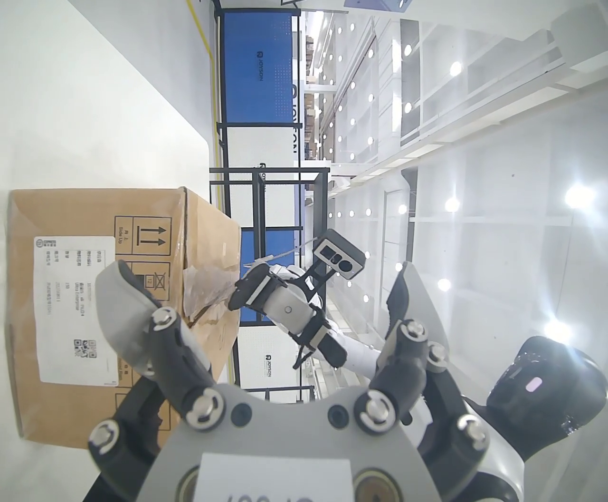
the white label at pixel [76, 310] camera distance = 18 cm
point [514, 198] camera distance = 369 cm
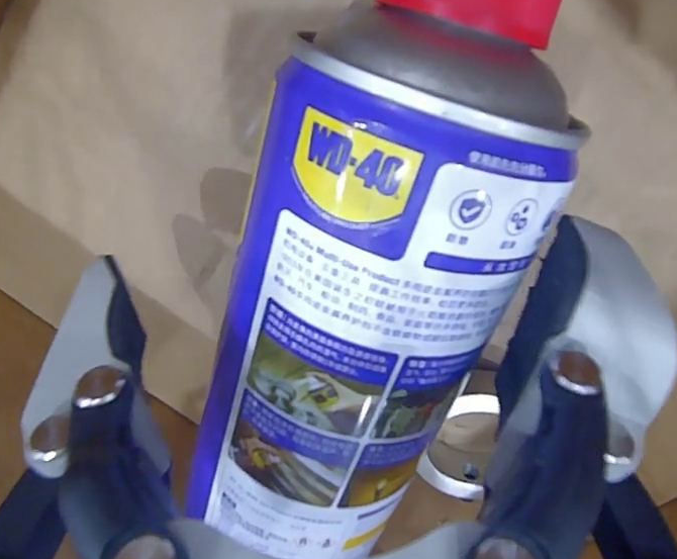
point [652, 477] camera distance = 18 cm
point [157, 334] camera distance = 19 cm
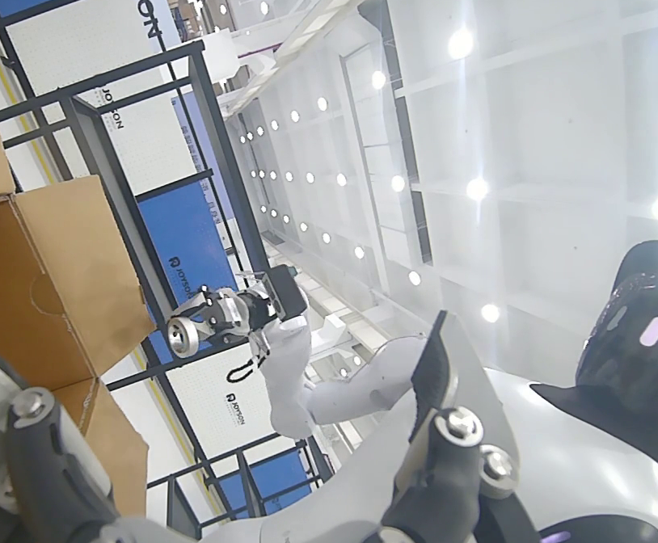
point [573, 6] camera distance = 372 cm
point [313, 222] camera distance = 811 cm
